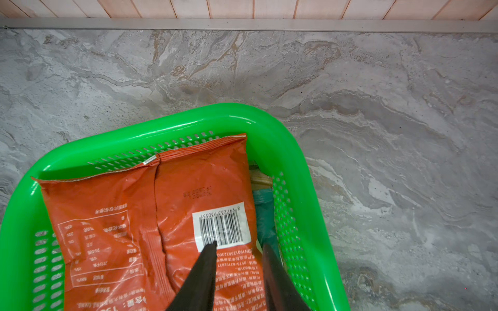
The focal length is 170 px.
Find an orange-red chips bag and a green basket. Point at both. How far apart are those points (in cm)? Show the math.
Orange-red chips bag: pixel (206, 211), depth: about 15.4 cm
Green basket: pixel (282, 151), depth: about 15.0 cm
Gap in the image plane: about 8.2 cm
Depth gap = 15.4 - 15.0 = 0.4 cm
Total distance = sqrt(gap in the image plane^2 + depth gap^2) = sqrt(8.2^2 + 0.4^2) = 8.2 cm
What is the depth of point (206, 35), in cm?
28.2
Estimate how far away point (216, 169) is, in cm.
15.8
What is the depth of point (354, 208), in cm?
21.3
